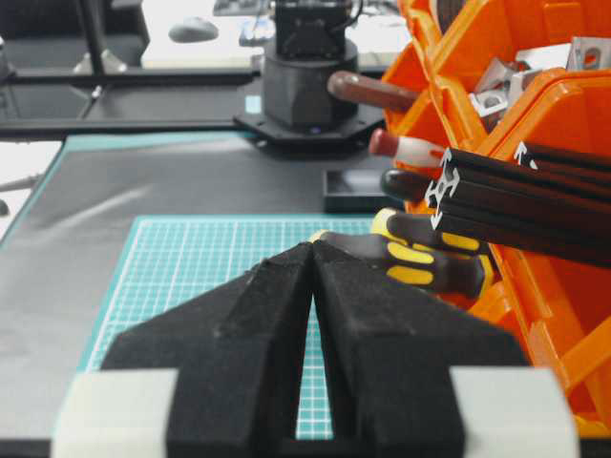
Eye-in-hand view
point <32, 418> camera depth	444 millimetres
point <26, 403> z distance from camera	455 millimetres
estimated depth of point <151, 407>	68 millimetres
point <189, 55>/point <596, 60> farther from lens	point <189, 55>
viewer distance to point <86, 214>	640 millimetres
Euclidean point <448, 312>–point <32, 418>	427 millimetres
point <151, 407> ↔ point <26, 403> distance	441 millimetres
